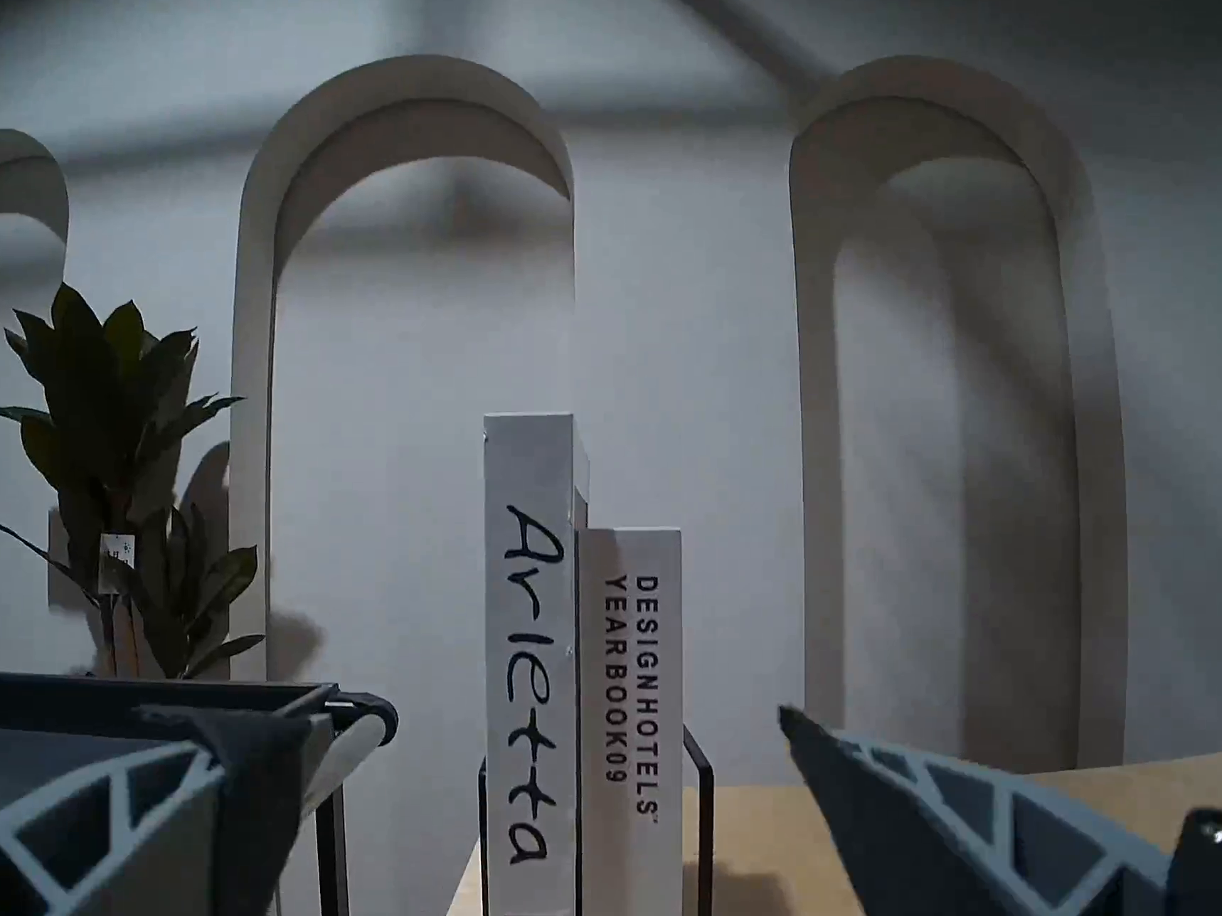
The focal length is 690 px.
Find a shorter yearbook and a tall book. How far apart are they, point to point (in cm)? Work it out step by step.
Shorter yearbook: pixel (633, 756), depth ~ 31.0 cm
Tall book: pixel (529, 698), depth ~ 30.2 cm
Difference across the image ~ 5.4 cm
Depth difference = 31.0 - 30.2 = 0.8 cm
Straight-line distance = sqrt(difference across the image**2 + depth difference**2) = sqrt(5.4**2 + 0.8**2) = 5.5 cm
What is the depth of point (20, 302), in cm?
176.7
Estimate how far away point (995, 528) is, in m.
1.643
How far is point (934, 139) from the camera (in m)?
1.674
